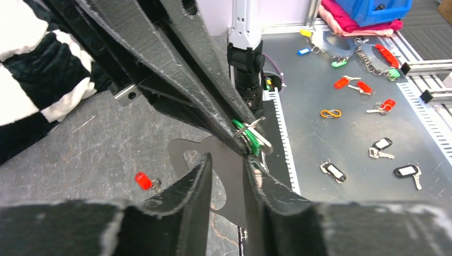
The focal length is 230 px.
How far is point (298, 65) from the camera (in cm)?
70.4
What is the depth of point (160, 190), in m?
0.487
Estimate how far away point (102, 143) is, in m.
0.563
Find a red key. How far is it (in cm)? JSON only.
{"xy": [143, 181], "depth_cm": 49.6}
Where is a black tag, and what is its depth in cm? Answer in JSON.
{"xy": [407, 170], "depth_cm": 48.4}
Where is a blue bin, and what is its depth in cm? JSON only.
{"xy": [388, 15], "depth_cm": 74.8}
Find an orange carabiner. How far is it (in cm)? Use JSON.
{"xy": [328, 114], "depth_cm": 58.6}
